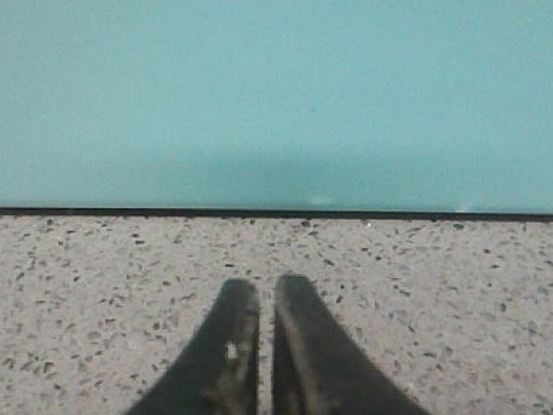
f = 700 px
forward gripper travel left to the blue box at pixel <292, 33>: 0.07 meters
